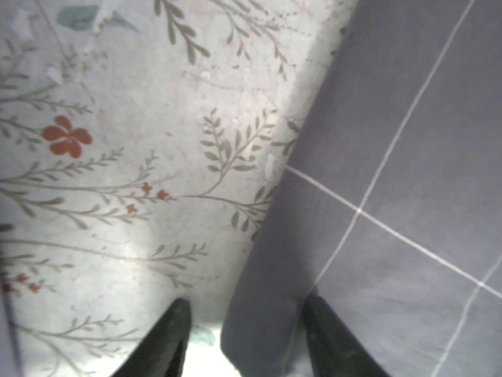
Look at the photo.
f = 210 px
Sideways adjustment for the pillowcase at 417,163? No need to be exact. Something like 3 in right.
